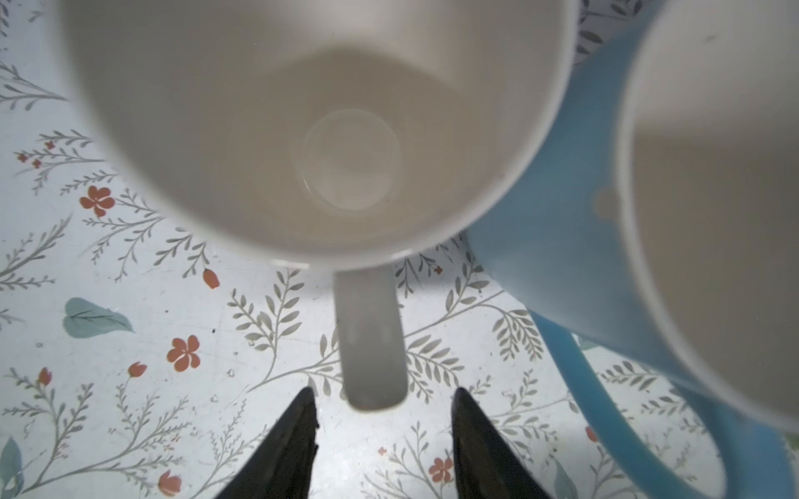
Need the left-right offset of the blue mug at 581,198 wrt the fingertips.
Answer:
Right: 36 mm
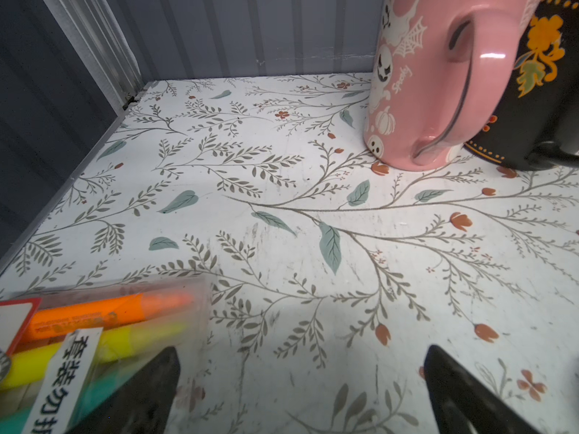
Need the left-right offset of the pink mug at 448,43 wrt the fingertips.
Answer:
Right: 86 mm
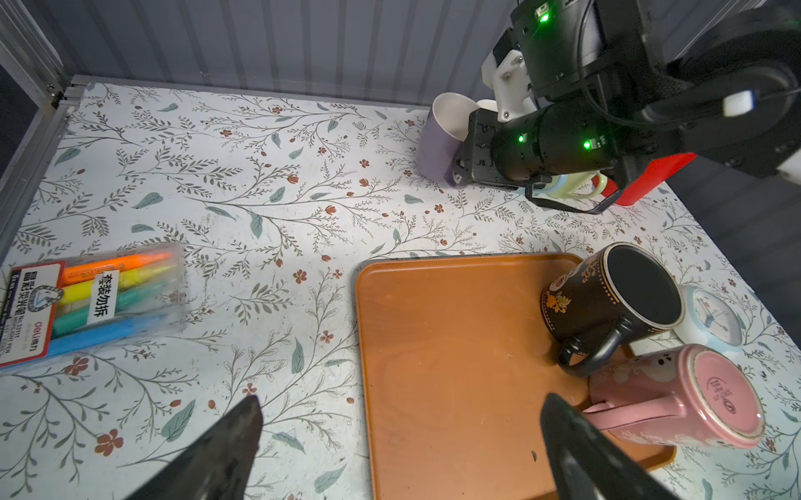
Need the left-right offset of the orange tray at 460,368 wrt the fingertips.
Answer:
Right: 74 mm
